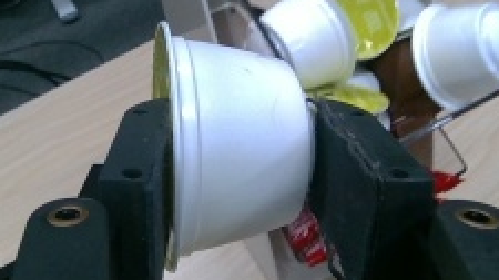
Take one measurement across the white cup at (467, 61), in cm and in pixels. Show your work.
Real size ~ 4.4 cm
Endpoints: (465, 8), (469, 104)
Apparent size = sqrt((469 - 465)**2 + (104 - 8)**2) = 96 px
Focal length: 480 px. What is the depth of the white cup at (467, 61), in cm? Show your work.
Depth = focal length * real size / apparent size = 480 * 4.4 / 96 = 22.0 cm
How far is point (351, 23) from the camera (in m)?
0.235
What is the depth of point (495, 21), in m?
0.212
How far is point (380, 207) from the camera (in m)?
0.073
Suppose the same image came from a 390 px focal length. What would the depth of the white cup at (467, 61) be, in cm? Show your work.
Depth = focal length * real size / apparent size = 390 * 4.4 / 96 = 17.9 cm
